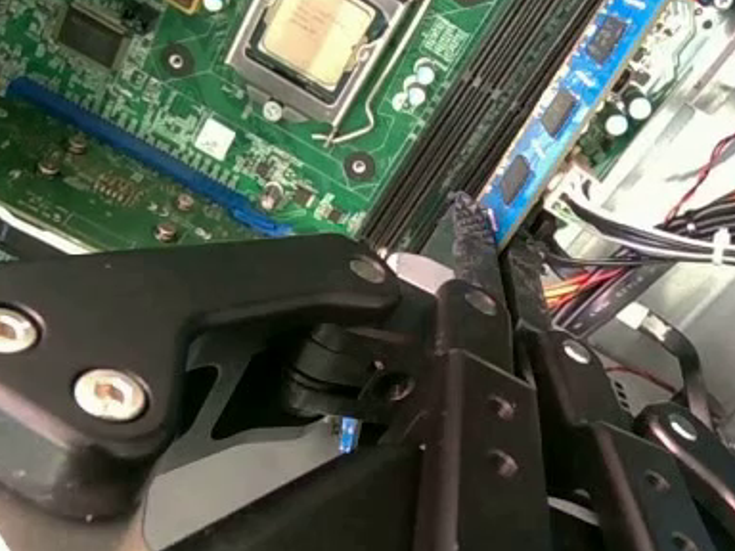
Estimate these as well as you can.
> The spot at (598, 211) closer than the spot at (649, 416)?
No.
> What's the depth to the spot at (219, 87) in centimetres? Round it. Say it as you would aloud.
Twenty-eight centimetres.
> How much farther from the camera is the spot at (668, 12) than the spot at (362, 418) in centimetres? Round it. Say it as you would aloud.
Fourteen centimetres.
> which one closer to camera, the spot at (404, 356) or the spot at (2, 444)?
The spot at (2, 444).
